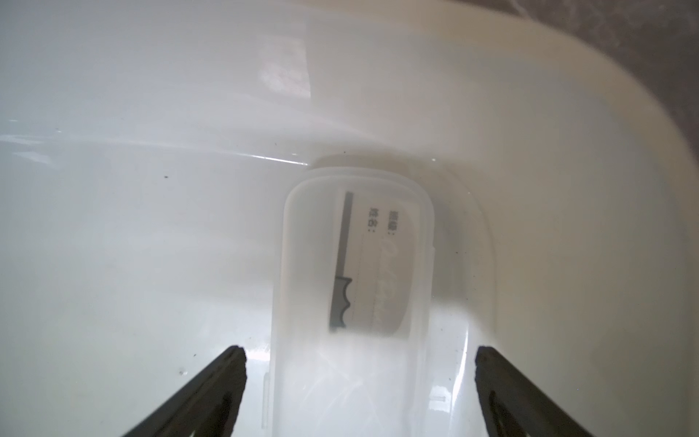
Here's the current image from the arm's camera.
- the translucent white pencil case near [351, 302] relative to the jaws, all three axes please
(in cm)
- 0.1 centimeters to the left, 0.0 centimeters up, 2.8 centimeters forward
